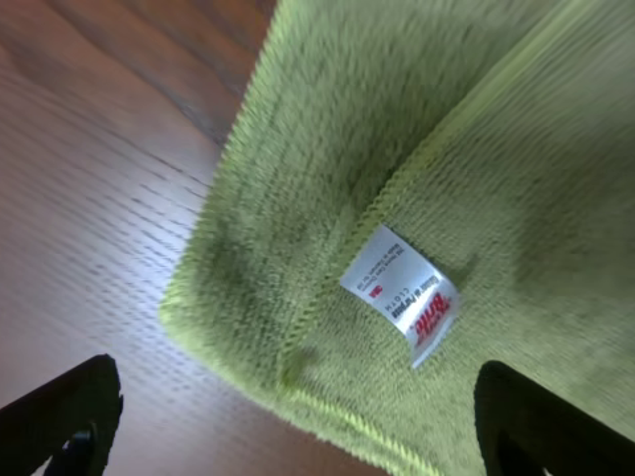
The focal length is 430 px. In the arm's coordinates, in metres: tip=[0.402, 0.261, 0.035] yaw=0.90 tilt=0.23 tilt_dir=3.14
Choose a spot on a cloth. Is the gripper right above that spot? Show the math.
Cloth: pixel (492, 124)
Where the gripper would land: (312, 317)
Offset right in the picture ≈ 0.046 m
Offset up in the picture ≈ 0.057 m
Picture right, in the arm's axes = (cos(yaw), sin(yaw)) = (cos(0.90), sin(0.90)) = (0.622, 0.783)
Picture up, in the arm's axes = (-sin(yaw), cos(yaw)) = (-0.783, 0.622)
Move = offset right · picture right + offset up · picture up = 0.046 · (0.622, 0.783) + 0.057 · (-0.783, 0.622) = (-0.016, 0.071) m
New position = tip + move = (0.402, 0.261) + (-0.016, 0.071) = (0.386, 0.332) m
Length of the move = √((-0.016)² + 0.071²) = 0.073 m
Lined up (within 0.02 m)? 0.073 ≥ 0.02, so no
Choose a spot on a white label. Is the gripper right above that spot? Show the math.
White label: pixel (393, 278)
Where the gripper would land: (312, 317)
Offset right in the picture ≈ 0.023 m
Offset up in the picture ≈ 0.016 m
Picture right, in the arm's axes = (cos(yaw), sin(yaw)) = (cos(0.90), sin(0.90)) = (0.622, 0.783)
Picture up, in the arm's axes = (-sin(yaw), cos(yaw)) = (-0.783, 0.622)
Move = offset right · picture right + offset up · picture up = 0.023 · (0.622, 0.783) + 0.016 · (-0.783, 0.622) = (0.002, 0.028) m
New position = tip + move = (0.402, 0.261) + (0.002, 0.028) = (0.404, 0.289) m
Length of the move = √(0.002² + 0.028²) = 0.028 m
Lined up (within 0.02 m)? 0.028 ≥ 0.02, so no
